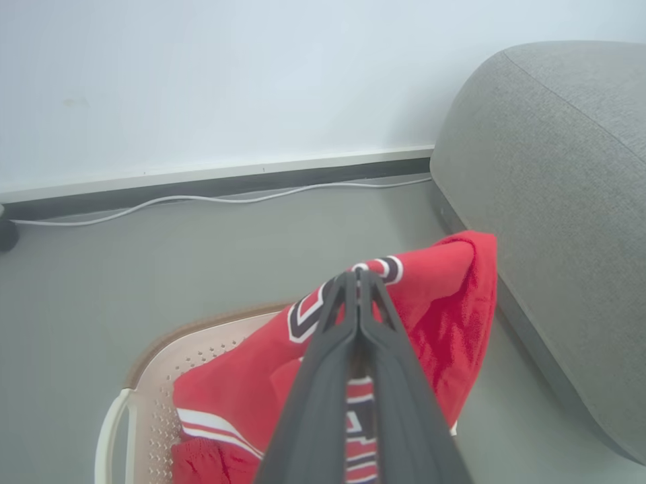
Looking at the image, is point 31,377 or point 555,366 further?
point 31,377

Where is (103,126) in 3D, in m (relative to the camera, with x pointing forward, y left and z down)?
(0.585, 0.358, -0.189)

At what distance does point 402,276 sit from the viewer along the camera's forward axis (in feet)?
0.386

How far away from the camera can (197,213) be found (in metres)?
0.692

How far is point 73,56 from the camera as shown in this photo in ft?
1.629

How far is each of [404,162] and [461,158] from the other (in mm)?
268

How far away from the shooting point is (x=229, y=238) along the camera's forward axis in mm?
653

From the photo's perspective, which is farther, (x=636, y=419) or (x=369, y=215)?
(x=369, y=215)

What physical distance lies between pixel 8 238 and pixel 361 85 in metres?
0.686

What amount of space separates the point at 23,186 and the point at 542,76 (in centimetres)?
85.2

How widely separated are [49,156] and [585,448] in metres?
0.967

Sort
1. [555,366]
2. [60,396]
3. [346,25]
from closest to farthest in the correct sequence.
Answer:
[555,366] < [60,396] < [346,25]

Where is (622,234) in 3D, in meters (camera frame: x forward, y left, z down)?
(0.283, -0.294, -0.008)

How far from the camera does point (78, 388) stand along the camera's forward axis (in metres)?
0.476

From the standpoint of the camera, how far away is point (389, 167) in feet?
2.557

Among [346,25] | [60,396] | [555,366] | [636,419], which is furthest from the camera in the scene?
[346,25]

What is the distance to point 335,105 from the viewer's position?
642 mm

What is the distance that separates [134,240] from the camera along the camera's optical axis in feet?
2.119

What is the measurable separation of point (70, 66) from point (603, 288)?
2.439ft

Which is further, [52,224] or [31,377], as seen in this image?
[52,224]

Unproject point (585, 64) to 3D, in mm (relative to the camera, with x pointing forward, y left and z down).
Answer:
(375, -330, -227)

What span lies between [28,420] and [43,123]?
1.435ft

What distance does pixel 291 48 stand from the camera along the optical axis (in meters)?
0.546
